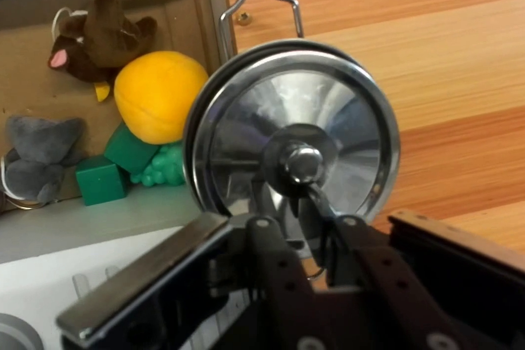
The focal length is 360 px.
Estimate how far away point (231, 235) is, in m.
0.12
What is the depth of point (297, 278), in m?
0.09
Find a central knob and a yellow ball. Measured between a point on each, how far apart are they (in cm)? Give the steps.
Central knob: at (305, 164), depth ≈ 15.1 cm
Yellow ball: at (162, 98), depth ≈ 23.4 cm
Gap across the image ≈ 8.8 cm
Depth gap = 23.4 - 15.1 = 8.3 cm
Straight-line distance = √(gap across the image² + depth gap²) = √(8.8² + 8.3²) = 12.1 cm
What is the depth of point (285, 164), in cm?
15.5
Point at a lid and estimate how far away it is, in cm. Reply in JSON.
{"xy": [262, 117], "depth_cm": 15.8}
